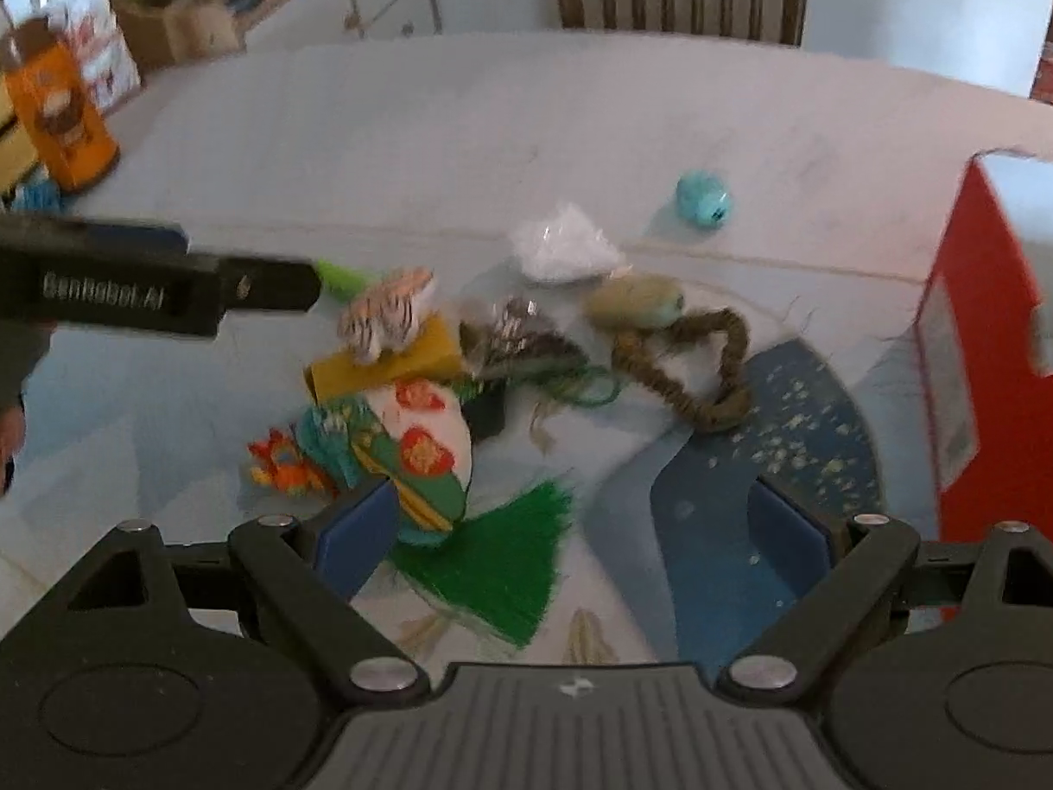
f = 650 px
I'm curious how wide the small teal roll at pixel (702, 199) is. I need it in cm.
Answer:
3.3 centimeters
How wide do my fingers need to spread to hold the white plastic packet at pixel (563, 246)? I need it in cm.
Answer:
4.8 centimeters
How far away from the viewer does the white plastic packet at pixel (563, 246) sit? I need it in cm.
Answer:
34.6 centimeters
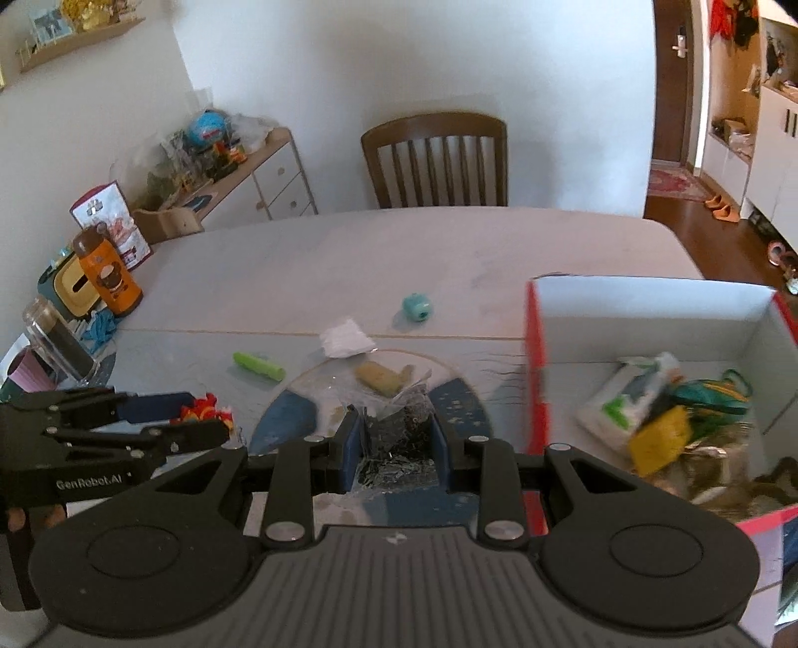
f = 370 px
I'm curious how wide the white tissue at pixel (344, 340) is. I need it in cm.
Answer:
4.8 centimeters
How far away from the viewer does the white tissue at pixel (344, 340) sit? I need it in cm.
Answer:
41.4 centimeters
